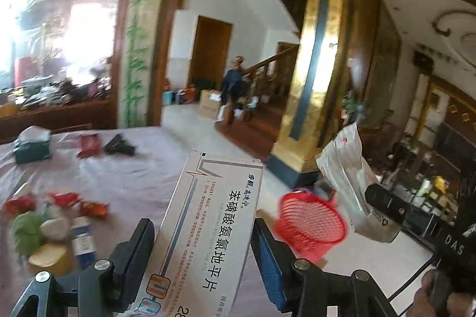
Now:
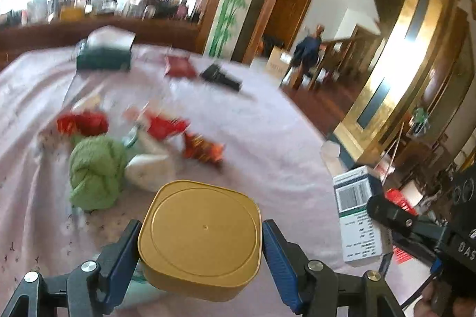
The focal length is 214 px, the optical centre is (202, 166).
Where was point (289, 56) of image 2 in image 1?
[218, 94]
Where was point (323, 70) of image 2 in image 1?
[254, 97]
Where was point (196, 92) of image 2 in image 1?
[99, 165]
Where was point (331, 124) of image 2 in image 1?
[269, 146]
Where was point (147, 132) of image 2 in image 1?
[53, 205]
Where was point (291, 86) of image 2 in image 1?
[226, 122]
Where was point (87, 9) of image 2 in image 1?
[19, 102]
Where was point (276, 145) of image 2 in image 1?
[157, 192]
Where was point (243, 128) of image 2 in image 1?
[130, 186]
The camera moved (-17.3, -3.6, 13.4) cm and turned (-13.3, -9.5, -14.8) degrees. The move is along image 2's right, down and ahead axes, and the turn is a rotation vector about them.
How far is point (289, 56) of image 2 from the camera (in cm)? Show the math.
In image 1: (218, 94)
Lens distortion: too large to triangulate
Depth by eye ≈ 293.2 cm
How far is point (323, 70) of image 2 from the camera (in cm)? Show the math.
In image 1: (254, 97)
Lens distortion: too large to triangulate
Depth by eye ≈ 274.6 cm
